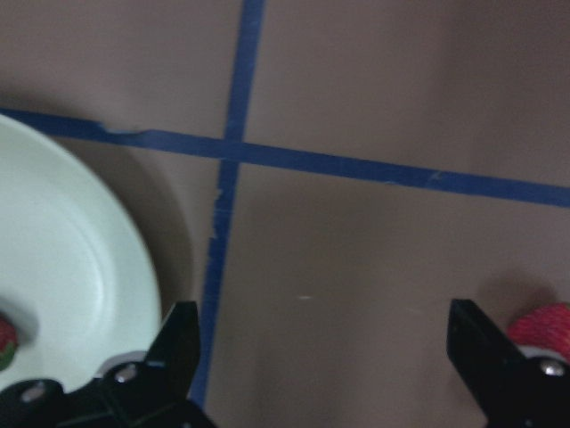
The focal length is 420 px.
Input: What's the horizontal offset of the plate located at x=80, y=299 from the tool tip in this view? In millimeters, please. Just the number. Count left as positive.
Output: +124
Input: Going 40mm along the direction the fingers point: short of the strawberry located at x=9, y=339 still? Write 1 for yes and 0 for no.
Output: 1
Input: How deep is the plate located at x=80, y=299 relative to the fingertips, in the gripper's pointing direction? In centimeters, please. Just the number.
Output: 5.3
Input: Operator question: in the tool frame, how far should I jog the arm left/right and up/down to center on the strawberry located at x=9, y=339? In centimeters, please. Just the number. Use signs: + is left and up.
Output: [+16.4, -4.1]
